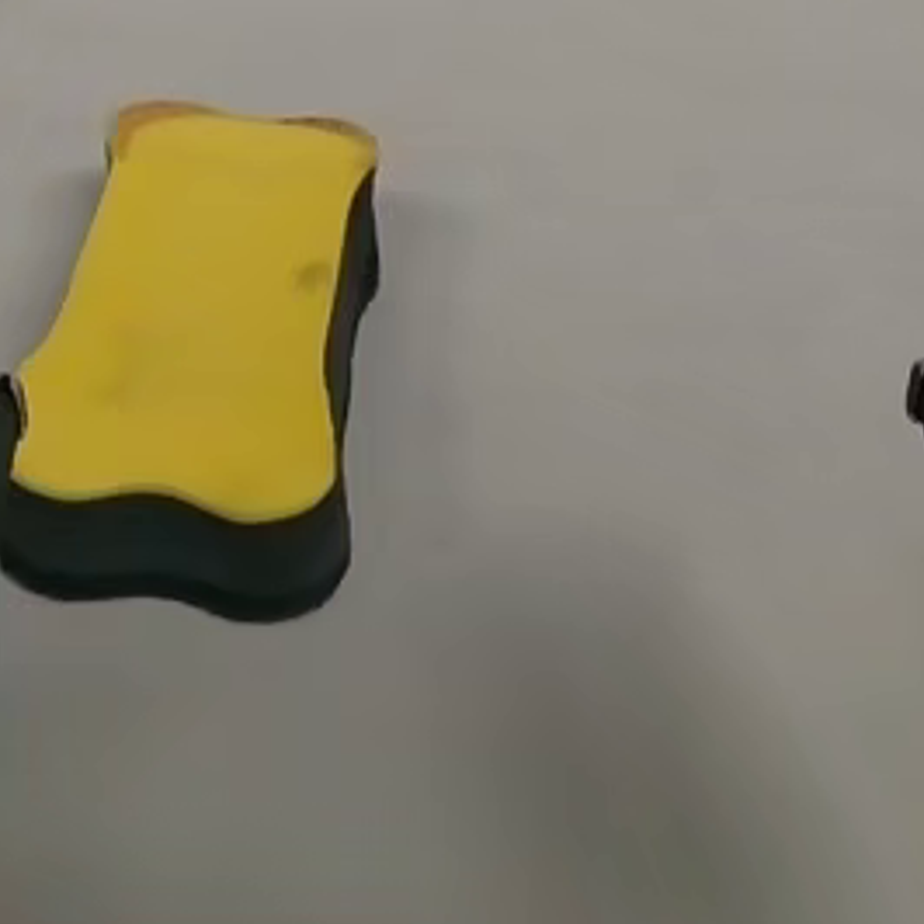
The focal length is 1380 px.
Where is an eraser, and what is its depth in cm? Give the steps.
Location: (192, 345)
Edges: (37, 344), (348, 376)
Apparent size = √((348 − 37)² + (376 − 344)²) = 313 px
True size ≈ 3.7 cm
Distance = focal length × true size ÷ apparent size = 1380 × 3.7 ÷ 313 = 16.3 cm
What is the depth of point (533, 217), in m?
0.209
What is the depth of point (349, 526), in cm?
15.7
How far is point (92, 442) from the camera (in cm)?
15.0
